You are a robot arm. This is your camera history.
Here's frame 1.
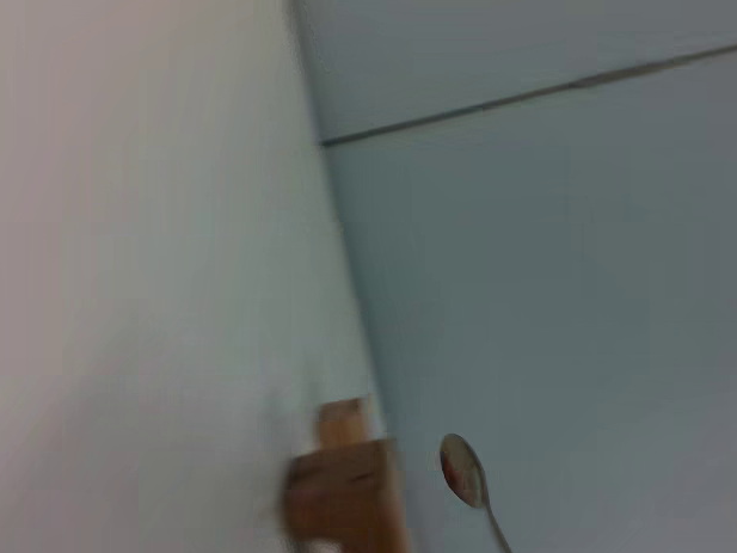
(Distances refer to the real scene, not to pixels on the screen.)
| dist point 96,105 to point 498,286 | 0.379 metres |
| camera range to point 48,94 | 0.114 metres |
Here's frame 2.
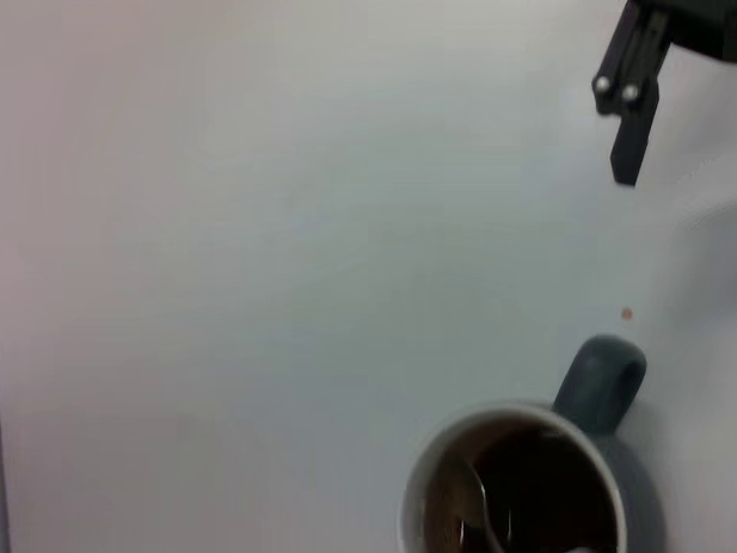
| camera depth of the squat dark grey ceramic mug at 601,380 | 0.260 metres |
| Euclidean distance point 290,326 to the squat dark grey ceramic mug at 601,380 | 0.193 metres |
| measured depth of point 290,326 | 0.407 metres |
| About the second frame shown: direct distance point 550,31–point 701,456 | 0.225 metres |
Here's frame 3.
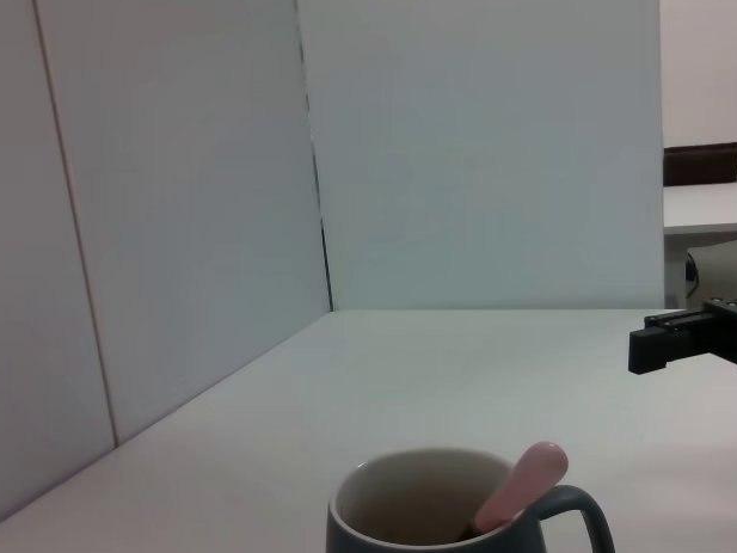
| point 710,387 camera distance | 0.576 metres |
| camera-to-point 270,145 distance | 0.807 metres |
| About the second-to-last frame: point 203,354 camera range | 0.427 metres |
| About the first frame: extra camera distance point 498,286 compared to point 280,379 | 0.262 metres |
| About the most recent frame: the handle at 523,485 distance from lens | 0.269 metres |
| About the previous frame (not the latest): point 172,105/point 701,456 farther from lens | point 172,105 |
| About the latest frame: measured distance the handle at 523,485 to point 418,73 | 0.641 metres |
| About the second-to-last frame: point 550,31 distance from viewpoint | 0.389 metres |
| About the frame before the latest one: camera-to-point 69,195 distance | 0.514 metres |
